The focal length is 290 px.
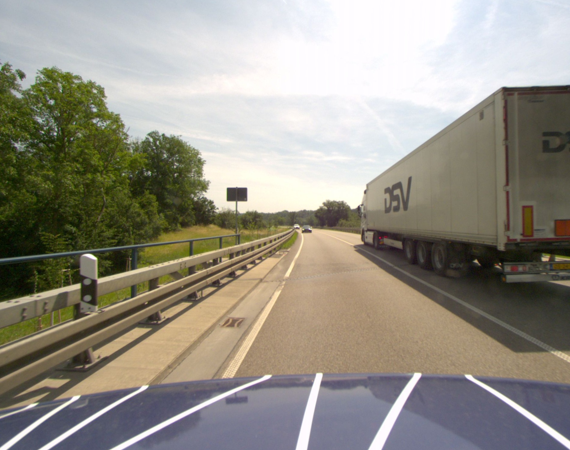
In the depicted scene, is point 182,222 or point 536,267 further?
point 182,222

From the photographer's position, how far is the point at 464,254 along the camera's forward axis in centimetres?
609

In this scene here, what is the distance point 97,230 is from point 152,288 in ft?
104

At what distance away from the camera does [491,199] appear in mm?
5054

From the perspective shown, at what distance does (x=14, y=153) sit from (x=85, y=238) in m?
8.81

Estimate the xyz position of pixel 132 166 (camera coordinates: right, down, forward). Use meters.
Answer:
(-20.59, -8.01, 43.21)

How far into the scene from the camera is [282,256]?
49.7 feet

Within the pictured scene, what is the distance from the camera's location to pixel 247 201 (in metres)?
13.0

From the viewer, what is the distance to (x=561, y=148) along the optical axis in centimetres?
343

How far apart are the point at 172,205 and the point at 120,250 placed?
32.8 meters

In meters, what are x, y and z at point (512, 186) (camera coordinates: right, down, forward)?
(3.83, -0.64, 4.44)

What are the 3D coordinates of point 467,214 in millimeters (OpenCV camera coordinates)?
(4010, -224, 5899)

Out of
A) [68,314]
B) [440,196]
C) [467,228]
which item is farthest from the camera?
[440,196]

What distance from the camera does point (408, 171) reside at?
976 centimetres

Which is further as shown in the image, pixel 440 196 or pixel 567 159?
pixel 440 196

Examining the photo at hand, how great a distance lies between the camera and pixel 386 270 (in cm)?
980

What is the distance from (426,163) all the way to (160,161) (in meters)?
63.2

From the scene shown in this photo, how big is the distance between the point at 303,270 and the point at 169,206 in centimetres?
6073

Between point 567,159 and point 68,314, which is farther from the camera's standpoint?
point 567,159

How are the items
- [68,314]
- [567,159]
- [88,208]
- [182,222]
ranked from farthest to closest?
[182,222] > [88,208] > [567,159] > [68,314]

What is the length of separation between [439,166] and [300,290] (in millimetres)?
4881

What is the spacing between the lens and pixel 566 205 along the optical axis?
3403mm

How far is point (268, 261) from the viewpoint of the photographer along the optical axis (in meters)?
12.8
